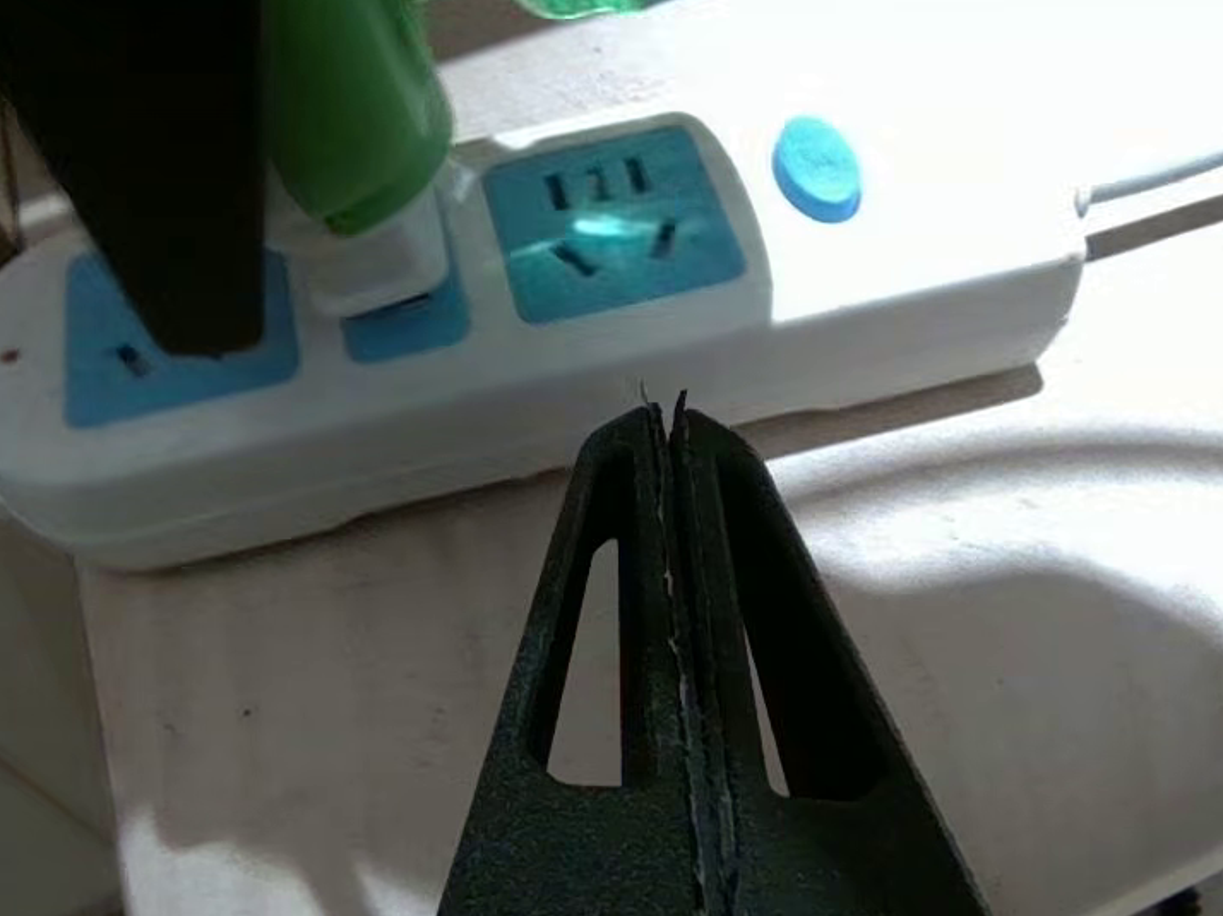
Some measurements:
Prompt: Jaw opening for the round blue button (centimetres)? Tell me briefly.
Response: The estimated width of the round blue button is 1.5 cm.

